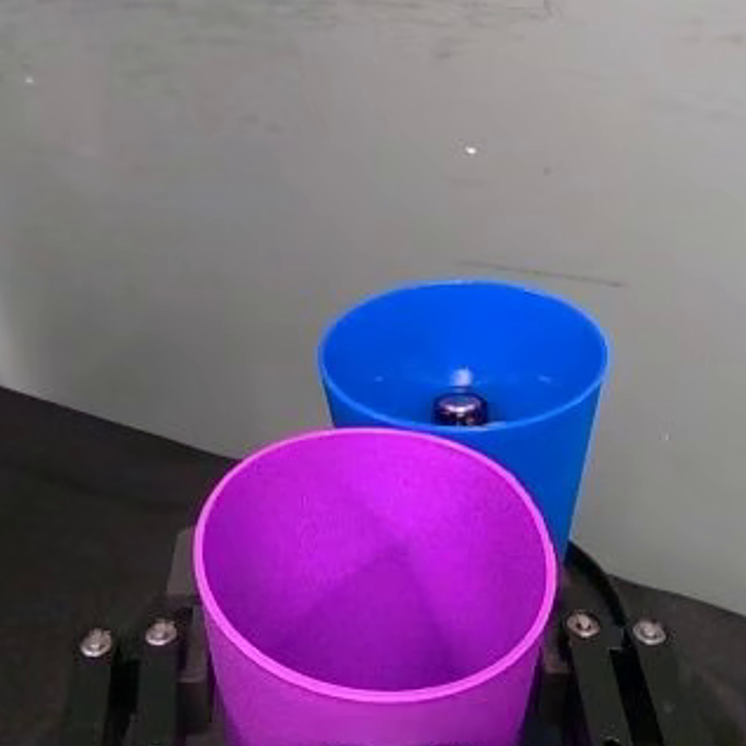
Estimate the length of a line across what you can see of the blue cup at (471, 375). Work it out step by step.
Actual size: about 6.4 cm
Endpoints: (355, 306), (586, 443)
Size in pixels = sqrt((586 - 355)^2 + (443 - 306)^2) = 269 px
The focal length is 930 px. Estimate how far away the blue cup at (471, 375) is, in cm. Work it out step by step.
Depth = focal length * actual size / size in pixels = 930 * 6.4 / 269 = 22.1 cm
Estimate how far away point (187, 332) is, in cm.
87.9
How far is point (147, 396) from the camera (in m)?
0.964
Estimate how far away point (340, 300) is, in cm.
76.1
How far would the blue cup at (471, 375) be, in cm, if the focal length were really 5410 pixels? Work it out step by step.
Depth = focal length * actual size / size in pixels = 5410 * 6.4 / 269 = 128.7 cm
